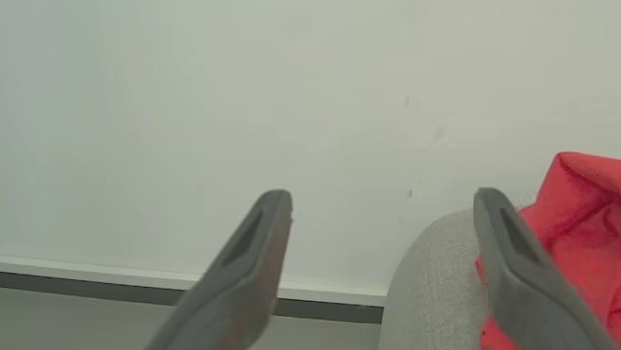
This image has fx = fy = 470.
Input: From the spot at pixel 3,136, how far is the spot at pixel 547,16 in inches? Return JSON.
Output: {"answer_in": 28.6}
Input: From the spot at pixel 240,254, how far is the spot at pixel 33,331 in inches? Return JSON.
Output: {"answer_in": 32.5}
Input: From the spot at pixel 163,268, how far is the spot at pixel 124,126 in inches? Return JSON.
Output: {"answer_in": 9.3}
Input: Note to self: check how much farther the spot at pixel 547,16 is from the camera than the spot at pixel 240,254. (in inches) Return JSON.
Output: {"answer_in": 14.5}
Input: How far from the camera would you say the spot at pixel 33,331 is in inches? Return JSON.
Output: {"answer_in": 30.7}
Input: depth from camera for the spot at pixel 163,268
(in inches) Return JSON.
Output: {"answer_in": 30.2}
